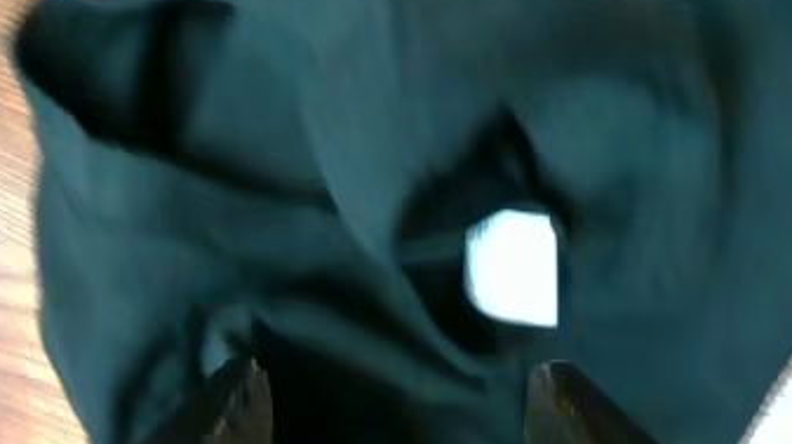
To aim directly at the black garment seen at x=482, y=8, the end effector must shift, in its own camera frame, up.
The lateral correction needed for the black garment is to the right.
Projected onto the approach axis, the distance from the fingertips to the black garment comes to 10.6 centimetres.
